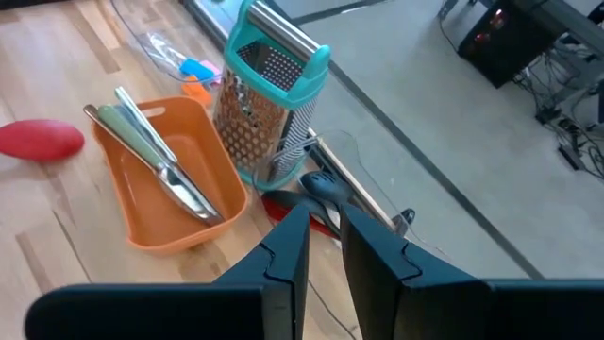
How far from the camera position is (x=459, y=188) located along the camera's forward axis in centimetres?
175.7

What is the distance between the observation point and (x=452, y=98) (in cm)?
216.6

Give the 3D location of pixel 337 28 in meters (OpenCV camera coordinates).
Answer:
(0.268, -1.006, 2.231)

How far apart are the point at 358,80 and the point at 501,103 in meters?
1.171

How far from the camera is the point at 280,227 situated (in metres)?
0.086

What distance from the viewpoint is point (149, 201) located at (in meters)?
0.428

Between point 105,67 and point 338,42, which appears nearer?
point 105,67

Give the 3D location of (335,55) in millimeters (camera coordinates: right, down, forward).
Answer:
(235, -755, 2073)

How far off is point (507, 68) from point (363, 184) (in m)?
2.389

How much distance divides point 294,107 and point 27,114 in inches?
16.07

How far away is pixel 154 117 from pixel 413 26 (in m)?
2.600

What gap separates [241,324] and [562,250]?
7.487 feet

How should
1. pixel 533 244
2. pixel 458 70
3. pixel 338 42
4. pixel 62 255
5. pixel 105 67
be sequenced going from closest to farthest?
pixel 62 255 → pixel 105 67 → pixel 533 244 → pixel 338 42 → pixel 458 70

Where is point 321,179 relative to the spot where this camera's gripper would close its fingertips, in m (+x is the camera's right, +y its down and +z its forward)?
(0.020, 0.000, 0.353)

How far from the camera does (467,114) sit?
2.124 metres

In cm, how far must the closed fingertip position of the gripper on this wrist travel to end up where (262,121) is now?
29.6

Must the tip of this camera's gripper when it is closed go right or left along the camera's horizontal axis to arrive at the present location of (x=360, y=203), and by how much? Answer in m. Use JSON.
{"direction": "right", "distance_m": 0.087}

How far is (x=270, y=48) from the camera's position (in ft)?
1.167

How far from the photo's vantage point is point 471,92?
7.437 feet

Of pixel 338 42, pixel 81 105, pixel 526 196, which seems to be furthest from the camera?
pixel 338 42

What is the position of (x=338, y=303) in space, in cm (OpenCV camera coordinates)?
(5.3, 19.1, 43.1)

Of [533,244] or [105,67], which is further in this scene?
[533,244]

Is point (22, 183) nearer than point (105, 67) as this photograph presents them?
Yes

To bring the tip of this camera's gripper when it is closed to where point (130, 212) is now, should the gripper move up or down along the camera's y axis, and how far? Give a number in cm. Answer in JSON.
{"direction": "down", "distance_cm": 4.0}

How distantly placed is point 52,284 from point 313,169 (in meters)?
0.382

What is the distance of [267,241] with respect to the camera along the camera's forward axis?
77 mm

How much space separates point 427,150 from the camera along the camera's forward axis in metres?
1.848
